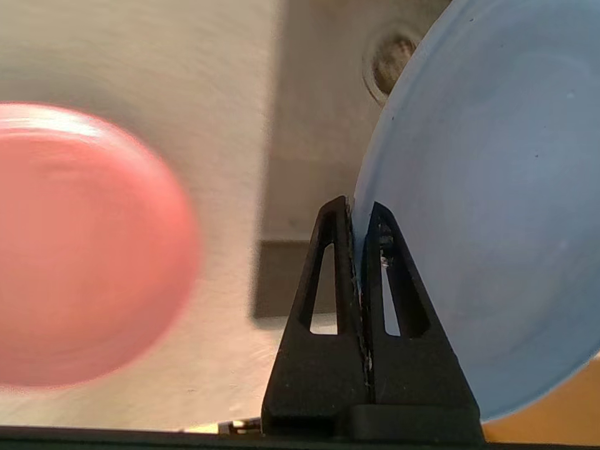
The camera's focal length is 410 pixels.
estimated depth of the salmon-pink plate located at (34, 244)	29.2 cm
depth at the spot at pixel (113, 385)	35.0 cm
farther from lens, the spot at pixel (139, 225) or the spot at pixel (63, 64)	The spot at pixel (139, 225)
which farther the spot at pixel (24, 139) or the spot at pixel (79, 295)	The spot at pixel (79, 295)
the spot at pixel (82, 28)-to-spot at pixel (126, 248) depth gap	4.7 cm
